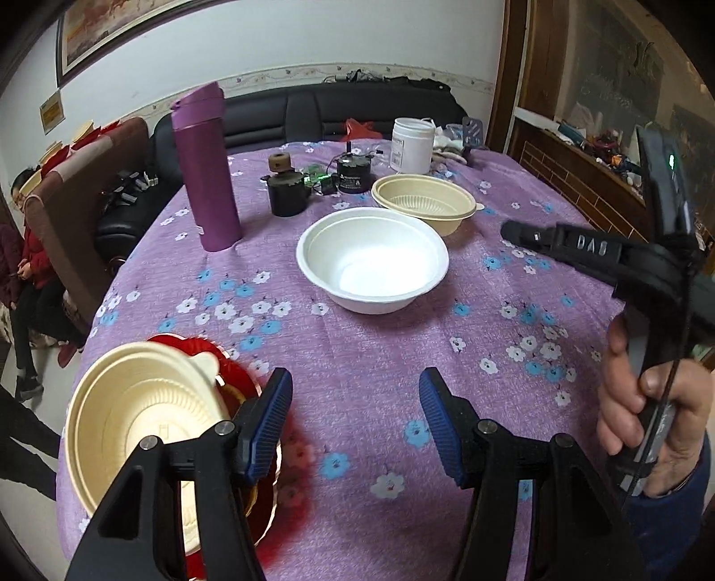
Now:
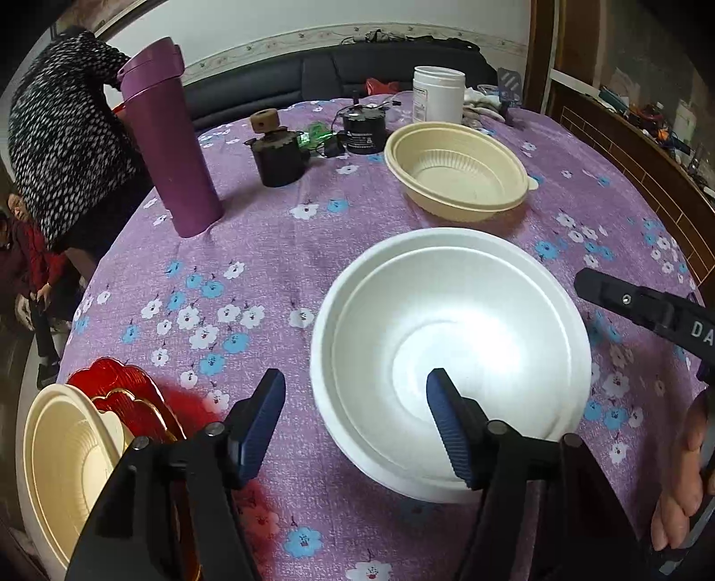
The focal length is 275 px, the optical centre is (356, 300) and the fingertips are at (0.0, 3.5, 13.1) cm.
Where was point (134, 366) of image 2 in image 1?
[195, 338]
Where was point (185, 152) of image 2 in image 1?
[220, 180]
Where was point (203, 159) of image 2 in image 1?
[232, 188]
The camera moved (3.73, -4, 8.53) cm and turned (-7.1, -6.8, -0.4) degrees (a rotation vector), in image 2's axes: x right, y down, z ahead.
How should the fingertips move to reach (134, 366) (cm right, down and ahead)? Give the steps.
Match in image 1: (195, 338)
Lens distortion: too large to triangulate
Depth ≈ 13.3 cm
Right of the camera ≈ -14.6 cm
Down from the camera ≈ 4.3 cm
From the fingertips = (right, down, depth) − fingertips = (-14.6, 4.3, 13.3) − (0.0, 3.5, 13.1) = (-14.6, 0.8, 0.2) cm
Would the fingertips close on that exact spot? no
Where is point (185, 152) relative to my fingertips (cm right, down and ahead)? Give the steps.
Match in image 1: (220, 180)
Lens distortion: too large to triangulate
Depth ≈ 20.5 cm
Right of the camera ≈ -17.1 cm
Down from the camera ≈ -14.9 cm
From the fingertips = (right, down, depth) − fingertips = (-17.1, -14.9, 20.5) − (0.0, 3.5, 13.1) = (-17.1, -18.4, 7.4) cm
Would the fingertips close on that exact spot? no
